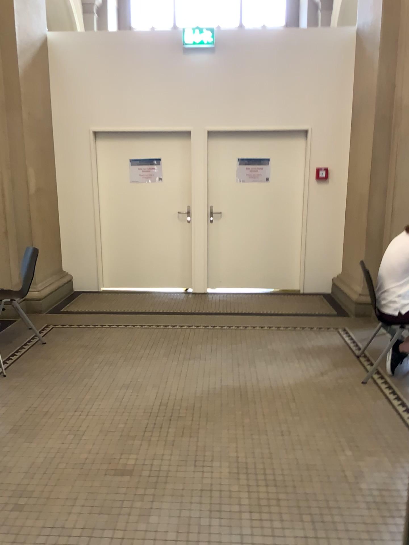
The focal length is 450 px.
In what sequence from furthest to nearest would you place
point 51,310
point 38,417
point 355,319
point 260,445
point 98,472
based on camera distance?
point 51,310, point 355,319, point 38,417, point 260,445, point 98,472

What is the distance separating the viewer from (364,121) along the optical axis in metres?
4.70

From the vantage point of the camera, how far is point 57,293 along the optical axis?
498 centimetres

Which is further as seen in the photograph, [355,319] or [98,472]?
[355,319]

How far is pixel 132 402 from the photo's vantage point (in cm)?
291

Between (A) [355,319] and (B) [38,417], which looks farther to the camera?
(A) [355,319]

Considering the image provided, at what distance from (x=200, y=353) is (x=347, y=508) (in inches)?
76.3

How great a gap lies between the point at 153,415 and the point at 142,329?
5.40 feet

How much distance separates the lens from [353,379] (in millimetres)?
3234

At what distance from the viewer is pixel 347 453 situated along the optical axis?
7.79ft

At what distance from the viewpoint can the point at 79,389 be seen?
10.1 ft

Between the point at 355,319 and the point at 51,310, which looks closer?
the point at 355,319

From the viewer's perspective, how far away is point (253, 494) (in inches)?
81.6

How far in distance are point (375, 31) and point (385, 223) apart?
6.10ft

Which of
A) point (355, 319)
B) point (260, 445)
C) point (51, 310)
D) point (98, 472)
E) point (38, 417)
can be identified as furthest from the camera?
point (51, 310)

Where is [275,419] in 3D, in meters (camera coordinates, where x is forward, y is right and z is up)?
(2.70, 0.42, -0.89)

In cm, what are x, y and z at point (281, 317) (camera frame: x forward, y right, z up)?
(468, 79, -48)

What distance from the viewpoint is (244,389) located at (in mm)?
3090

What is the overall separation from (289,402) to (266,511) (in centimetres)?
100

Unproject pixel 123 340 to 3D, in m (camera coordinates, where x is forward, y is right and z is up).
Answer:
(4.06, -0.74, -0.63)

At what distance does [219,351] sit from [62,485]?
188 cm

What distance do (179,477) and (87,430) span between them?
0.68 metres

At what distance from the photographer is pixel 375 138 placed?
452 centimetres
